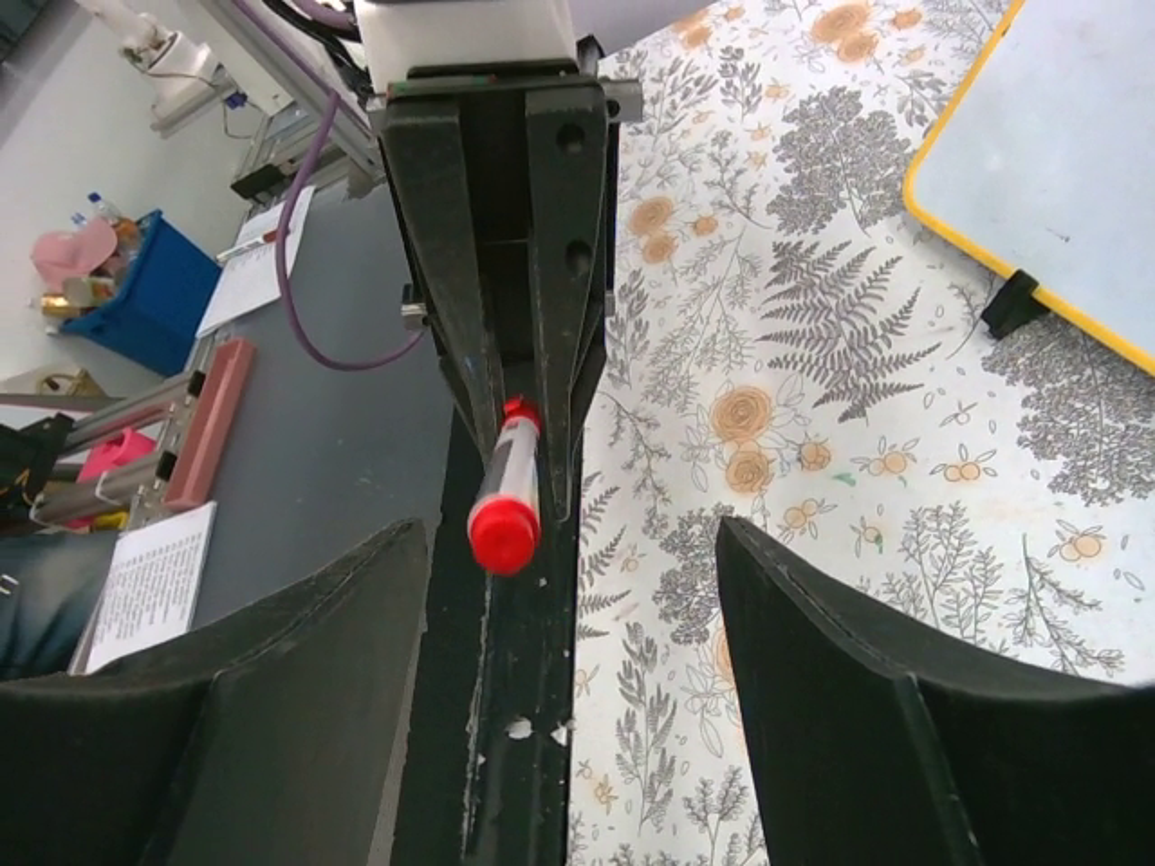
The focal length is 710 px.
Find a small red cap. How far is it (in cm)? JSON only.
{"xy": [502, 527], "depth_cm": 10.6}
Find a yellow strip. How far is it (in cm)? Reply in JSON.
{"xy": [1004, 269], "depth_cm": 37.6}
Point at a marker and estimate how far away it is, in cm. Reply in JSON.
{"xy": [226, 257], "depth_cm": 97.5}
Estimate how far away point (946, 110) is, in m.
0.410
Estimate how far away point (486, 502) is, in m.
0.110
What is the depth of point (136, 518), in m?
0.760
